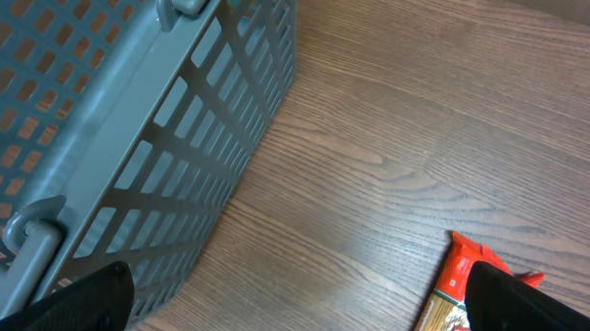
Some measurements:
Let me know whether point x=539, y=63 is farther from the camera than 90 centimetres. Answer yes or no.
No
Let me know whether point x=484, y=305 is farther from the camera than 5 centimetres. Answer yes or no.
Yes
Let me know whether point x=264, y=136 is farther from the camera than 70 centimetres. Answer yes or no.
No
Let me know whether point x=451, y=240 is farther from the camera than 20 centimetres. Answer yes or no.
Yes
Let me know whether point x=404, y=215 is farther from the camera than 90 centimetres. Answer yes or no.
No
